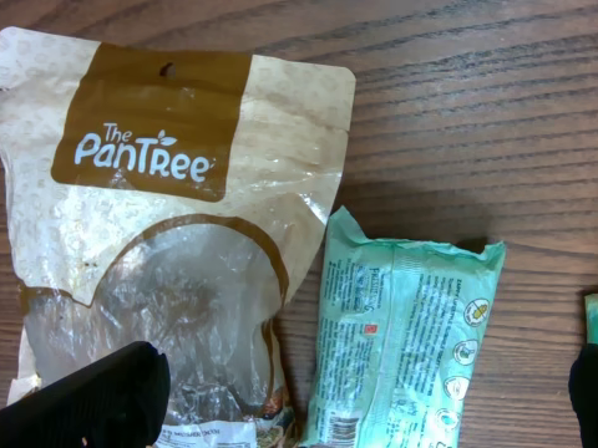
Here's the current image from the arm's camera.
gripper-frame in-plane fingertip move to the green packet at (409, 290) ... Right 0.022 m, then down 0.025 m.
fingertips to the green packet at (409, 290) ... 0.075 m.
